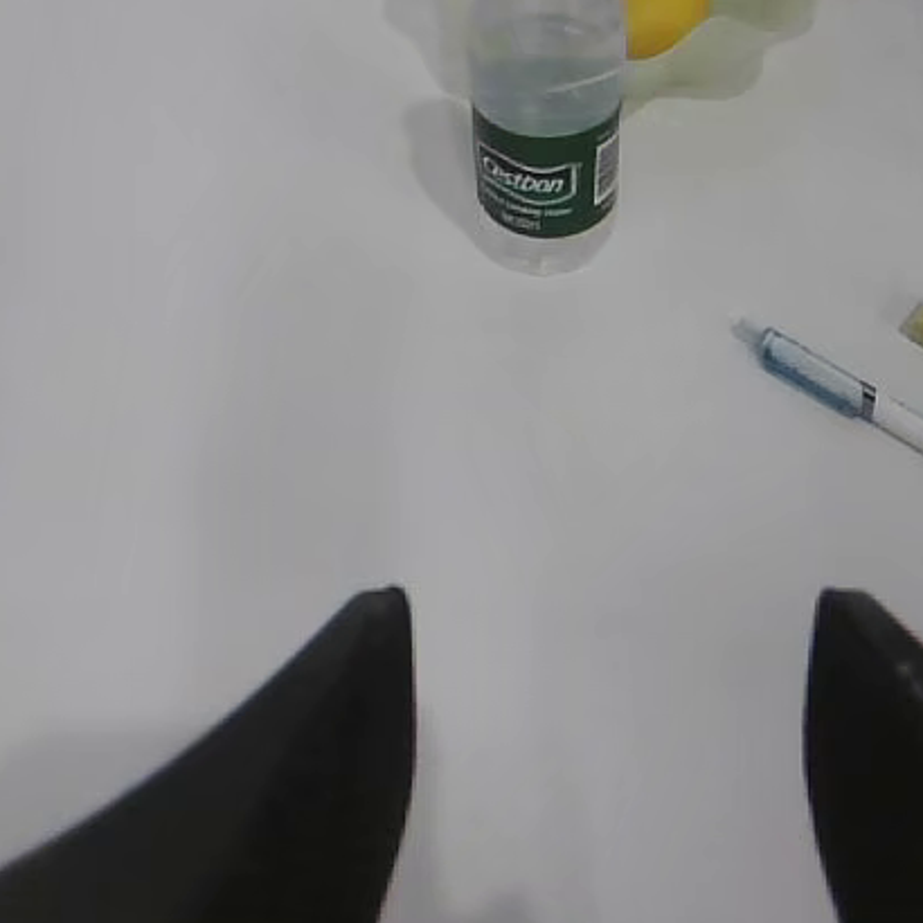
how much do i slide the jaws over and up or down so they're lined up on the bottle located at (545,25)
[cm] 2 left and 5 up
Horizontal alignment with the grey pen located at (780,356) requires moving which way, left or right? right
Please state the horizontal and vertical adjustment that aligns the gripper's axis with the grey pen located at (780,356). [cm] 7 right and 8 down
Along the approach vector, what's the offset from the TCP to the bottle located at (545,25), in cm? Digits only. 30
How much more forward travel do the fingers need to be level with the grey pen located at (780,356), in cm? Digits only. 31
